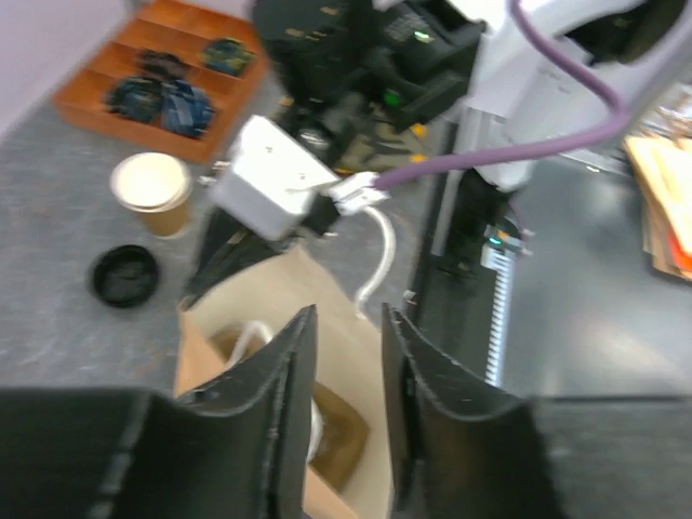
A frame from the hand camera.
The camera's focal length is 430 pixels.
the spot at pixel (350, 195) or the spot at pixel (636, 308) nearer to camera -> the spot at pixel (350, 195)
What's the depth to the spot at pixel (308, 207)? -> ~202 mm
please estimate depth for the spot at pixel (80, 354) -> ~530 mm
